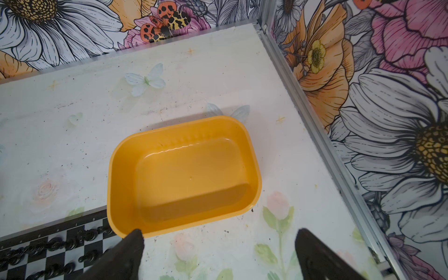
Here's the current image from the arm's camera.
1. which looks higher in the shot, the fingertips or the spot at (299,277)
The fingertips
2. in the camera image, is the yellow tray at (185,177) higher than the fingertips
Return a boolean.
True
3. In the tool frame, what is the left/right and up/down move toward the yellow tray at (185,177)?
66 millimetres to the left, then 104 millimetres down
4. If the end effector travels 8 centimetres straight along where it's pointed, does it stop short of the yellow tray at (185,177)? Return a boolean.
True
